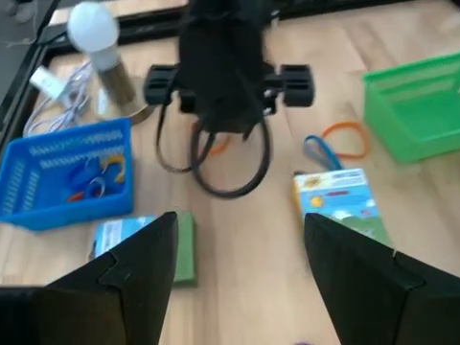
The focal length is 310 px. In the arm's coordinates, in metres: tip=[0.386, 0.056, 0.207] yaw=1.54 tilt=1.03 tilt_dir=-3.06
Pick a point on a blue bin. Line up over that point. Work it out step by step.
Blue bin: at (34, 177)
Going straight down, the gripper lands at: (271, 344)
Error right in the picture ≈ -0.280 m
Error up in the picture ≈ 0.190 m
Picture right, in the arm's axes = (cos(yaw), sin(yaw)) = (cos(1.54), sin(1.54)) = (0.031, 1.000)
Picture up, in the arm's axes = (-sin(yaw), cos(yaw)) = (-1.000, 0.031)
Move = error right × picture right + error up × picture up = -0.280 × (0.031, 1.000) + 0.190 × (-1.000, 0.031) = (-0.199, -0.274) m
Goal = tip + move = (0.386, 0.056) + (-0.199, -0.274) = (0.187, -0.218) m
Length of the move = √((-0.199)² + (-0.274)²) = 0.339 m
Lined up before the move (within 0.02 m)? 0.339 ≥ 0.02, so no
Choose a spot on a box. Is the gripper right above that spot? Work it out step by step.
Box: at (333, 195)
Going straight down, the gripper lands at: (271, 344)
Error right in the picture ≈ 0.077 m
Error up in the picture ≈ 0.127 m
Picture right, in the arm's axes = (cos(yaw), sin(yaw)) = (cos(1.54), sin(1.54)) = (0.031, 1.000)
Picture up, in the arm's axes = (-sin(yaw), cos(yaw)) = (-1.000, 0.031)
Move = error right × picture right + error up × picture up = 0.077 × (0.031, 1.000) + 0.127 × (-1.000, 0.031) = (-0.125, 0.081) m
Goal = tip + move = (0.386, 0.056) + (-0.125, 0.081) = (0.261, 0.137) m
Length of the move = √((-0.125)² + 0.081²) = 0.149 m
Lined up (within 0.02 m)? 0.149 ≥ 0.02, so no
